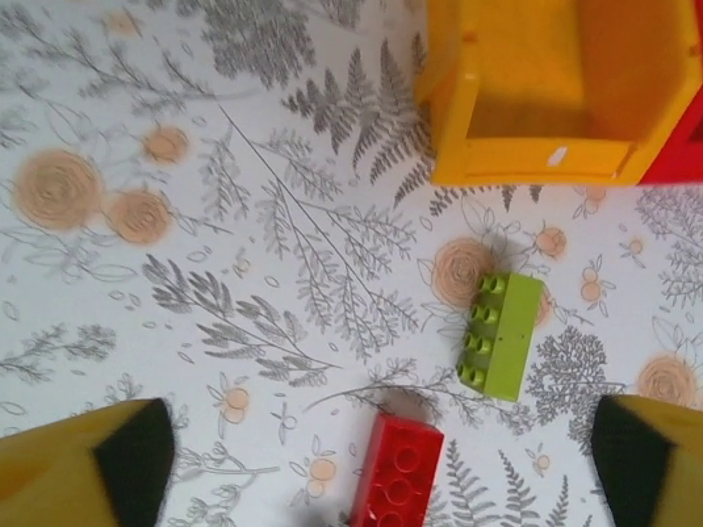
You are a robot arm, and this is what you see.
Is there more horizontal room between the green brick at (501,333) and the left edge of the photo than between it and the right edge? yes
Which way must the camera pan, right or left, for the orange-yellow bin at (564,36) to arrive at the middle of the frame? right
